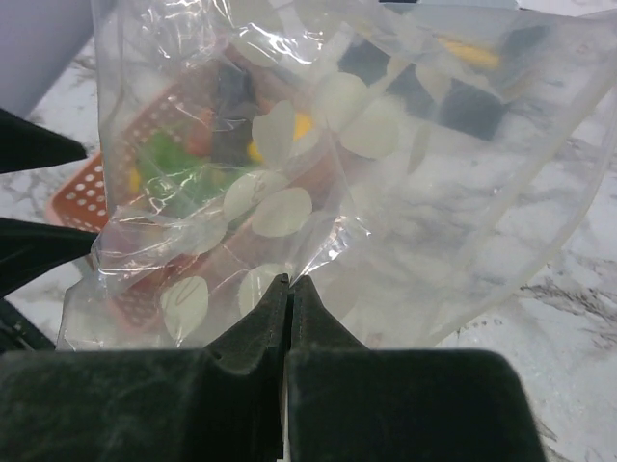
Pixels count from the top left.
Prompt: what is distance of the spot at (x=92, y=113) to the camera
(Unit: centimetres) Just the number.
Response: 57.1

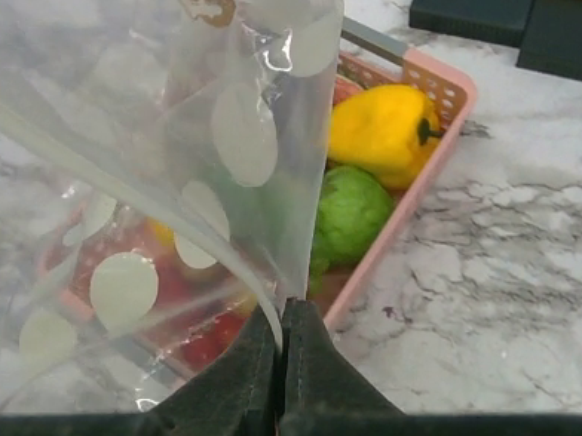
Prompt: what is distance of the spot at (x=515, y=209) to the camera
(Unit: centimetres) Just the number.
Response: 46.0

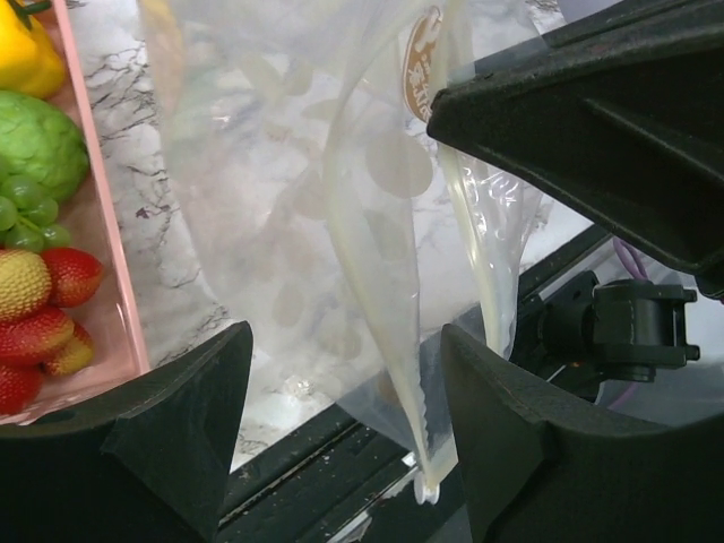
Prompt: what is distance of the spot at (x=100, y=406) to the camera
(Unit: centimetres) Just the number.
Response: 7.9

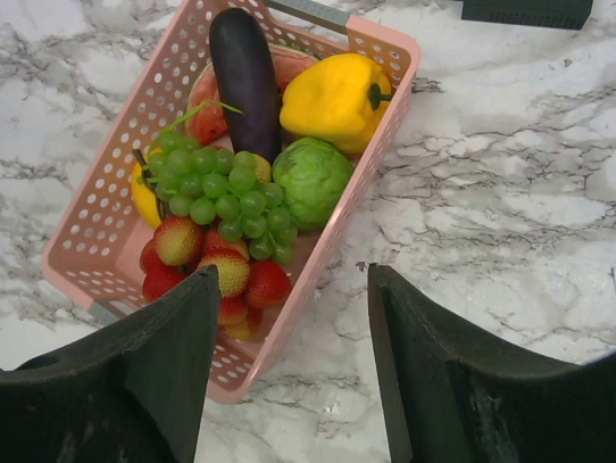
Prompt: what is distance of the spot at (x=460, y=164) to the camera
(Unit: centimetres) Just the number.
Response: 37.8

